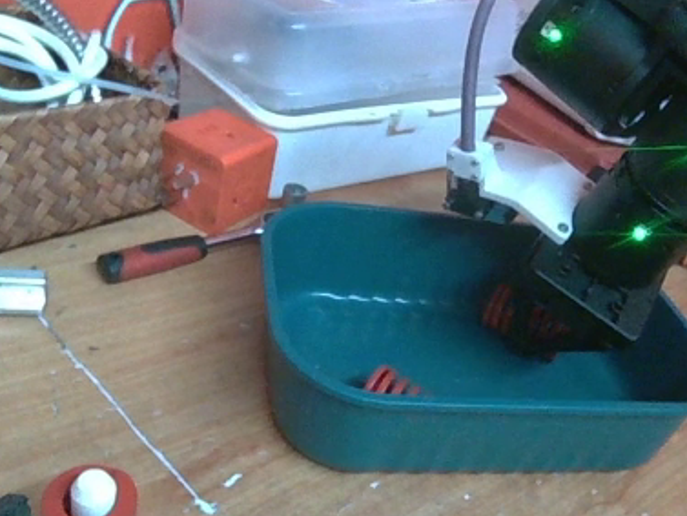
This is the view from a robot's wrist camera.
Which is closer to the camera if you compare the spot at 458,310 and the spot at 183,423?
the spot at 183,423

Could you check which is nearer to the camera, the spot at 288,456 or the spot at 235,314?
the spot at 288,456

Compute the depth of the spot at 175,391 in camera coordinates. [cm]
~36.5 cm

